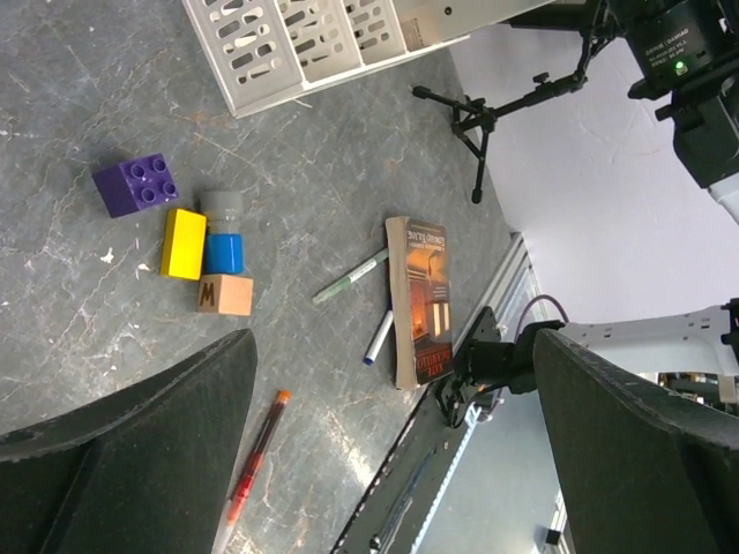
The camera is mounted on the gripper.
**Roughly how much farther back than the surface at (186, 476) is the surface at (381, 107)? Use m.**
0.503 meters.

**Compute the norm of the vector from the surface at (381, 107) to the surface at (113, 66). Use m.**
0.318 meters.

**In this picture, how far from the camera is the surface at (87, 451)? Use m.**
0.070 meters.

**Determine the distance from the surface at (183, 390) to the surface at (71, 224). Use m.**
0.286 meters.

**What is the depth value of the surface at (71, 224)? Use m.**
0.333 meters.

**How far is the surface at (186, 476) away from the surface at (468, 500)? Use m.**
0.695 meters.

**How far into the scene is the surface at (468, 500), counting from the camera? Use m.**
0.710 meters.

